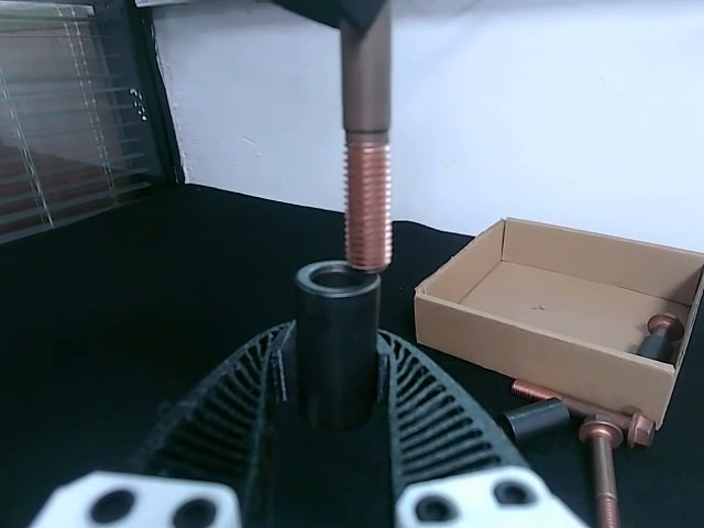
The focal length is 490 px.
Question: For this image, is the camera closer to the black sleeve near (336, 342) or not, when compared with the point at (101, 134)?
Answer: yep

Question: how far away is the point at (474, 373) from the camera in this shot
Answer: 31.5 cm

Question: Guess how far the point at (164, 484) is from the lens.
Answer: 7.2 cm

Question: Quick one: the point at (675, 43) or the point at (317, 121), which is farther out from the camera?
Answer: the point at (317, 121)

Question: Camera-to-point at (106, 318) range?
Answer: 40.3 cm

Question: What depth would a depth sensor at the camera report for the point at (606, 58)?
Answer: 38.3 cm

